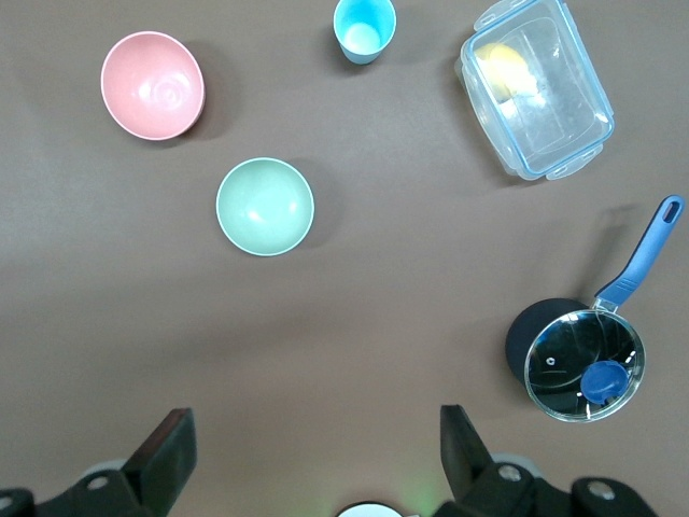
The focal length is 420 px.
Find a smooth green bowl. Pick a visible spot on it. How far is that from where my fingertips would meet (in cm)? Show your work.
Where the fingertips would meet: pixel (319, 411), depth ≈ 16.4 cm
Smooth green bowl: pixel (264, 204), depth ≈ 62.3 cm
Ahead = object depth - fingertip depth = 62.3 - 16.4 = 45.9 cm
Right of the fingertips ≈ -11.3 cm
Down from the fingertips ≈ -14.3 cm
Straight-line distance = √(ahead² + right² + down²) = √(45.9² + (-11.3)² + (-14.3)²) = 49.4 cm
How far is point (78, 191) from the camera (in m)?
0.619
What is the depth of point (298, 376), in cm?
68.1
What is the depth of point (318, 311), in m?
0.662
